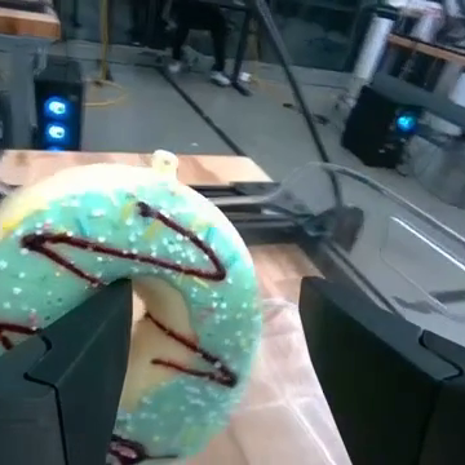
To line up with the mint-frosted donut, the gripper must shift left.
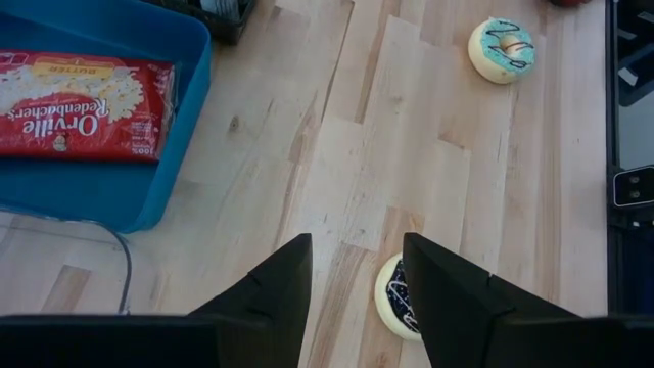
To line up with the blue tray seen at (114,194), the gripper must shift left.
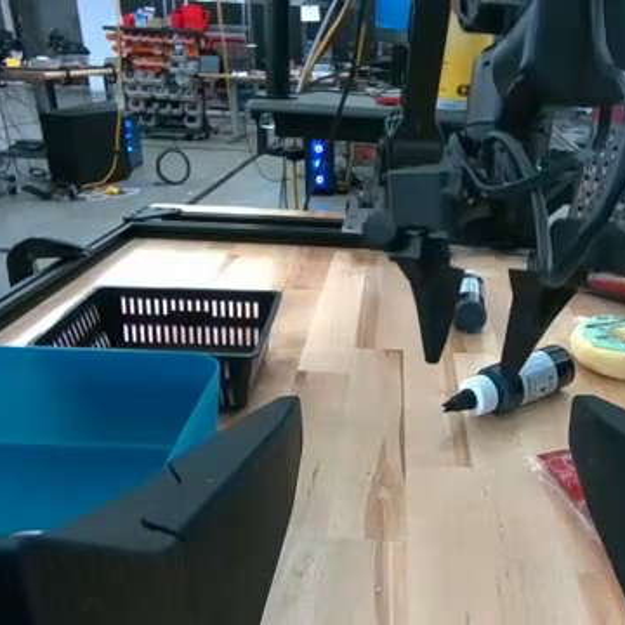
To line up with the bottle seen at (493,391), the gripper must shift right.
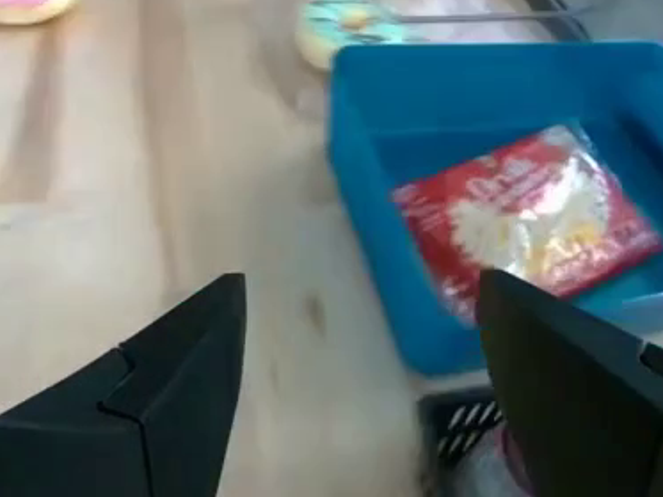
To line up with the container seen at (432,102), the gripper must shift right.
